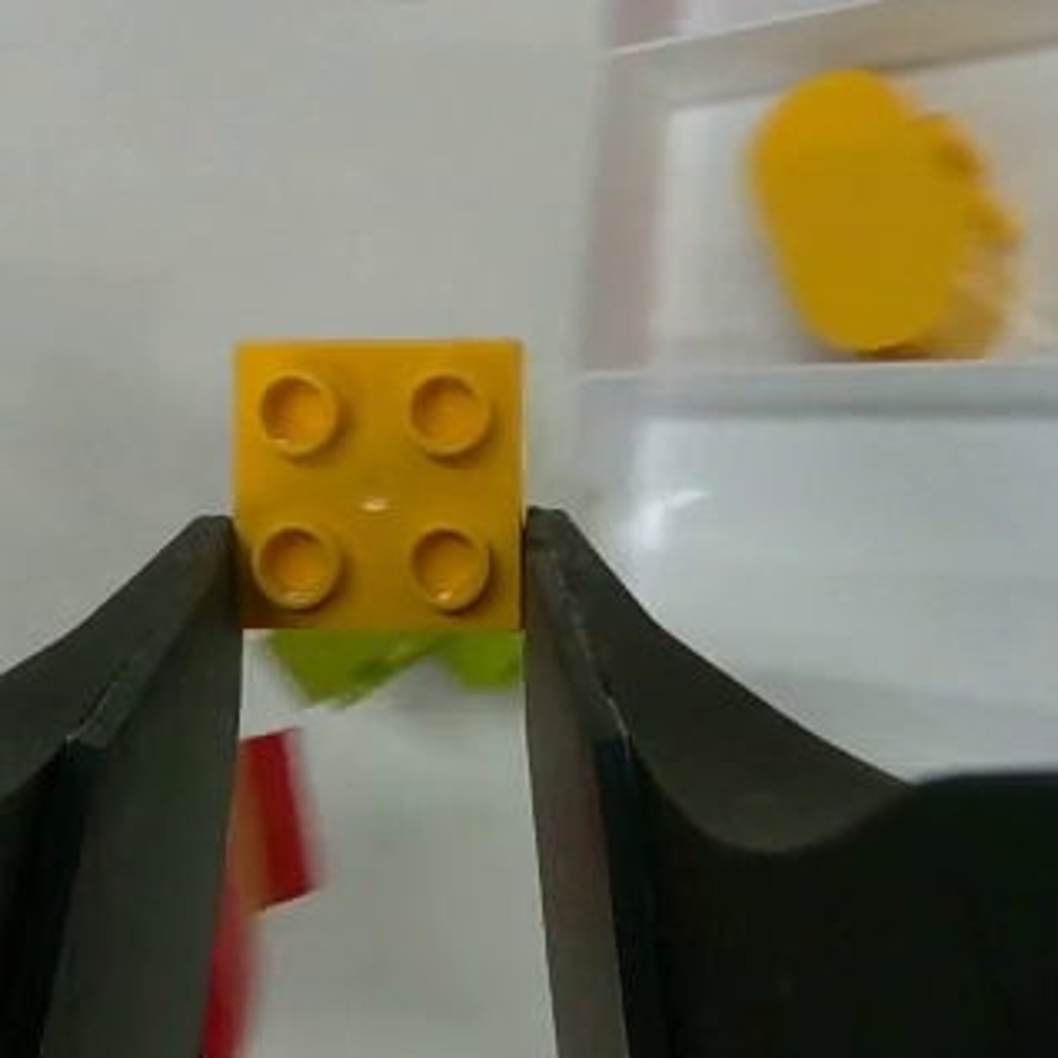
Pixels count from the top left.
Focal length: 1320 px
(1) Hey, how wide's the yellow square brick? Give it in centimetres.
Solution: 3.1 cm
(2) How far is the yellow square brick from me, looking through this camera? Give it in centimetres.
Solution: 14.2 cm
